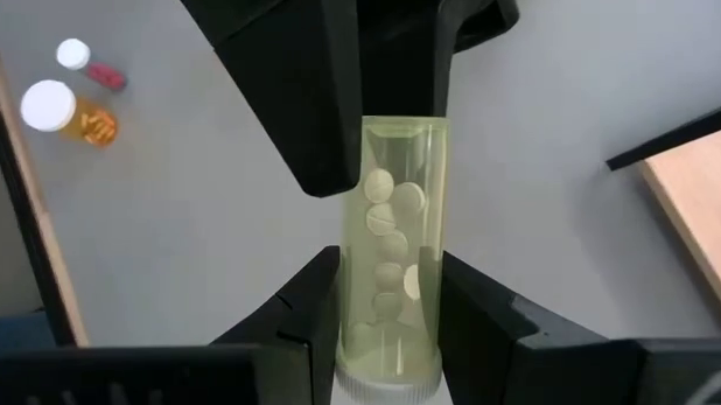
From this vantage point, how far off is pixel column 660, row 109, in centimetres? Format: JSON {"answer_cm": 34.1}
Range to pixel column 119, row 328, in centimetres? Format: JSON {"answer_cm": 35.9}
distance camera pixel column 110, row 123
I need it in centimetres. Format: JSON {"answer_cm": 37.9}
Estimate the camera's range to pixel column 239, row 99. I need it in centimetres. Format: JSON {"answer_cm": 37.9}
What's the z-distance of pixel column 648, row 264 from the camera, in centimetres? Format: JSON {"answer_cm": 32.5}
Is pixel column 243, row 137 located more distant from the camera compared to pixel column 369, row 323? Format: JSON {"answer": true}
